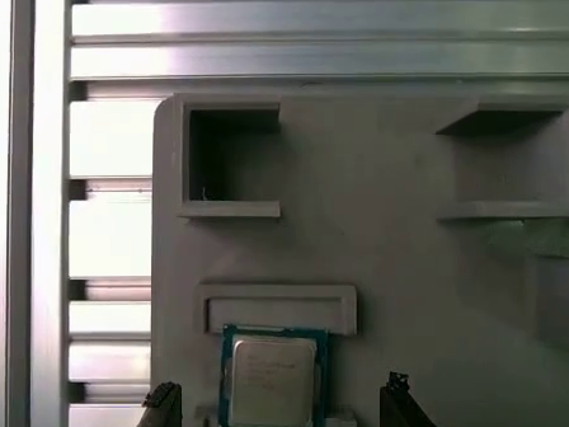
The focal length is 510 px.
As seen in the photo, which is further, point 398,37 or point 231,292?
point 398,37

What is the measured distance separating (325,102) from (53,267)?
0.414 feet

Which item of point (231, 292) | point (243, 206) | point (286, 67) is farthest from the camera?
point (286, 67)

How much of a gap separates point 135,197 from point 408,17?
133 millimetres

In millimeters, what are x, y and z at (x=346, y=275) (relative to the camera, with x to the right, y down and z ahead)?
(23, 23, 194)

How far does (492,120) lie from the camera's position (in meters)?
0.174

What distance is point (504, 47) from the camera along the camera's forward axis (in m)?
0.208

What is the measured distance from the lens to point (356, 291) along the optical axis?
19.4 centimetres

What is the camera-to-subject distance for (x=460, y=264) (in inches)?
7.73

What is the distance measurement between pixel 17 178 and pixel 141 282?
6.6cm

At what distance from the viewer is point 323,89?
0.669 ft

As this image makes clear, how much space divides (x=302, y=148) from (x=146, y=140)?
0.206ft

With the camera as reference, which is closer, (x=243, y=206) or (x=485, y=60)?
(x=243, y=206)

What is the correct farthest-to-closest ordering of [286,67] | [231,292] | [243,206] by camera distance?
[286,67] → [231,292] → [243,206]

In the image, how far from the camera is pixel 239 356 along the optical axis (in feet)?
0.582

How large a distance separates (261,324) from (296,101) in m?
0.086

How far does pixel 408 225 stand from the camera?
0.196m

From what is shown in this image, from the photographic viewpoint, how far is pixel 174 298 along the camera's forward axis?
0.627ft

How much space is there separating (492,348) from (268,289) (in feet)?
0.291

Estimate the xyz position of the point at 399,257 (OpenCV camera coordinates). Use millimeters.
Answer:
(43, 17, 195)

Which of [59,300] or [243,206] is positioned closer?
[243,206]

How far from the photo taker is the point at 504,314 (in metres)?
0.197

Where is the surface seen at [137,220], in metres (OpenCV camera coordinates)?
(-0.059, 0.003, 0.199)
